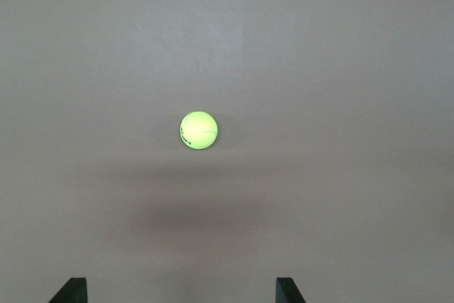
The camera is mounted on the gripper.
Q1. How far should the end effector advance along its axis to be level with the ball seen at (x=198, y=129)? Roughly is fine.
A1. 38 centimeters

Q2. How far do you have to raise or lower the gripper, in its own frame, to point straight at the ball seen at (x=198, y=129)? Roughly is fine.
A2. up by 8 centimeters

